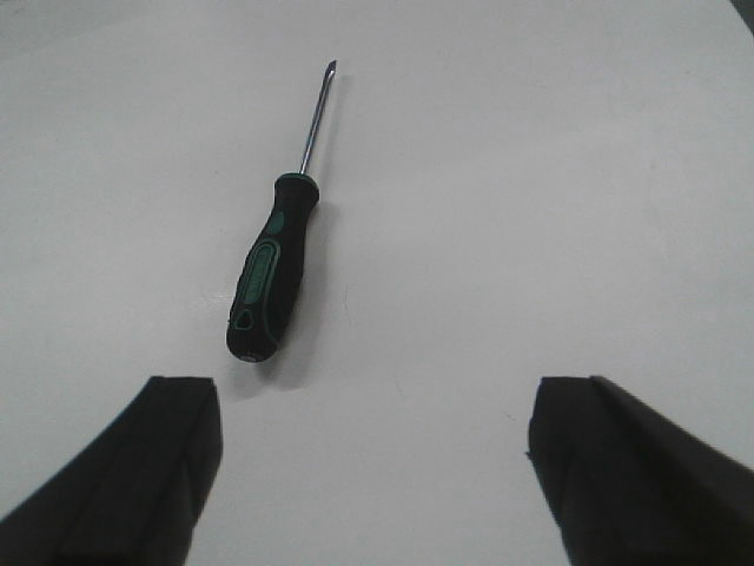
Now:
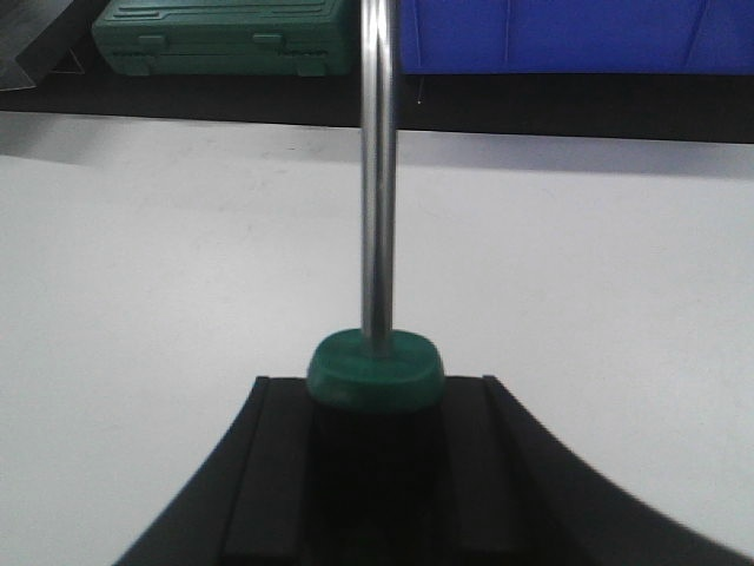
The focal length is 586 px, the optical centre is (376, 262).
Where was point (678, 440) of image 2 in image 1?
[586, 77]
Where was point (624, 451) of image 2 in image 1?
[522, 112]
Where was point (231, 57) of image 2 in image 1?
out of view
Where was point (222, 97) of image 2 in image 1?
out of view
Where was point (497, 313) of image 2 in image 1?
[336, 28]
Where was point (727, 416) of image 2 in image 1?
[642, 31]
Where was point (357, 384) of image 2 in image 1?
moved
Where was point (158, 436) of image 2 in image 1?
out of view
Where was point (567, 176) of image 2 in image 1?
out of view
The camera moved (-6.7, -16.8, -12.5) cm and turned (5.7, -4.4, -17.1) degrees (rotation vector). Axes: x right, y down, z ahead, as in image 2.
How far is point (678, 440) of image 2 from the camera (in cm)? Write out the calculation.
In image 1: (586, 77)
Lens distortion: small
Without the rotation = (586, 77) rotated by (-5.7, 4.4, 17.1) degrees = (670, 210)
Parallax in y = 210 - 440 = -230 px
Pixels from centre = 210 - 262 = -52 px
Depth = (focal length * move down - pixels from centre * move ahead) / parallax = (586 * (-16.8) - (-52) * (-12.5)) / (-230) = (-9844.8 - 650) / (-230) = -10494.8 / (-230) = 45.6 cm
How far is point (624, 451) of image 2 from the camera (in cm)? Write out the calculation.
In image 1: (522, 112)
Lens distortion: small
Without the rotation = (522, 112) rotated by (-5.7, 4.4, 17.1) degrees = (597, 225)
Parallax in y = 225 - 451 = -226 px
Pixels from centre = 225 - 262 = -37 px
Depth = (focal length * move down - pixels from centre * move ahead) / parallax = (586 * (-16.8) - (-37) * (-12.5)) / (-226) = (-9844.8 - 462.5) / (-226) = -10307.3 / (-226) = 45.6 cm
